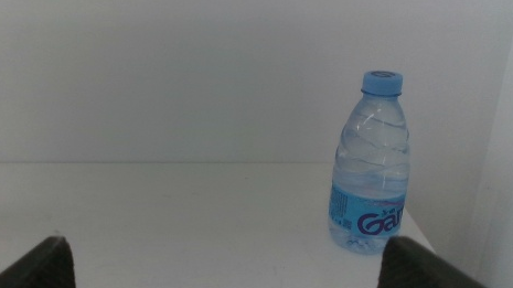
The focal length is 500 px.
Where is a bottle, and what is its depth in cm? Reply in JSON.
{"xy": [371, 167], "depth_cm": 43.7}
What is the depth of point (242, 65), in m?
0.61
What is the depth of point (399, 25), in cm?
58.7
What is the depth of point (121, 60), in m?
0.61
